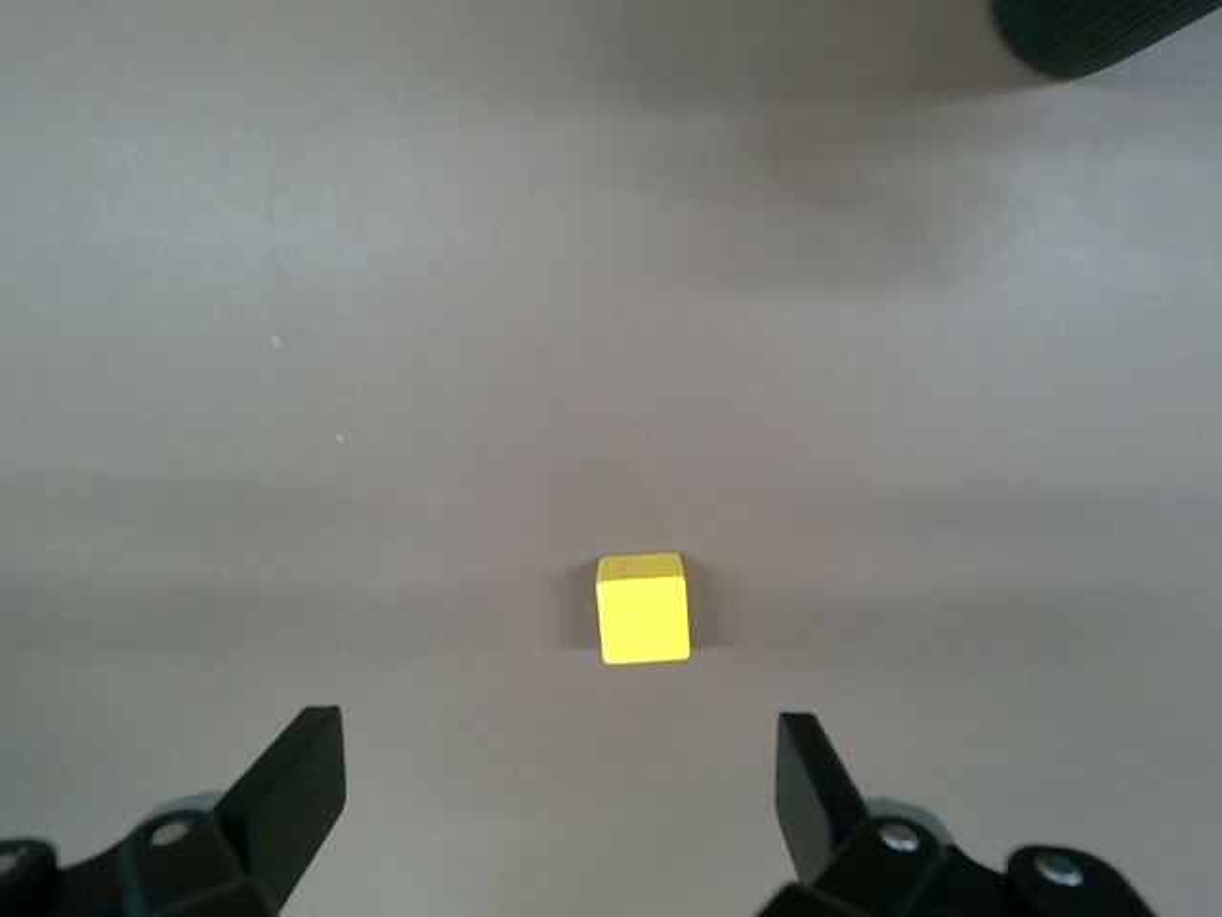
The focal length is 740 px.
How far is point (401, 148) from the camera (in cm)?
41.6
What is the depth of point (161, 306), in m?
0.437
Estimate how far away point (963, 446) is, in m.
0.439
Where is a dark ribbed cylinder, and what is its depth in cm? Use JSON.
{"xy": [1066, 39], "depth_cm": 35.7}
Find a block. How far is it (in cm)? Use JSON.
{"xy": [642, 587], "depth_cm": 41.1}
